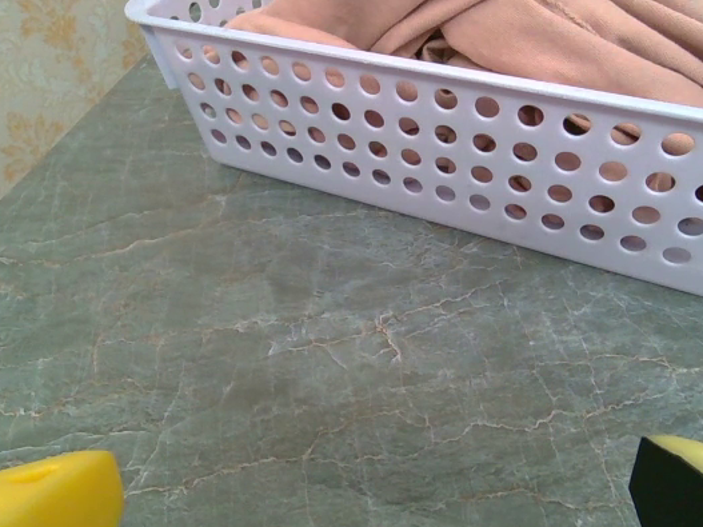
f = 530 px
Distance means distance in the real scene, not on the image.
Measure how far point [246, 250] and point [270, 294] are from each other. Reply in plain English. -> That's roughly 30 mm.
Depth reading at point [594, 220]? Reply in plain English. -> Its depth is about 189 mm.
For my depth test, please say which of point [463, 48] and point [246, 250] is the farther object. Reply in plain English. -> Point [246, 250] is more distant.
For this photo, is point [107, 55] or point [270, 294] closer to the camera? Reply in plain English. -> It looks like point [270, 294] is nearer.
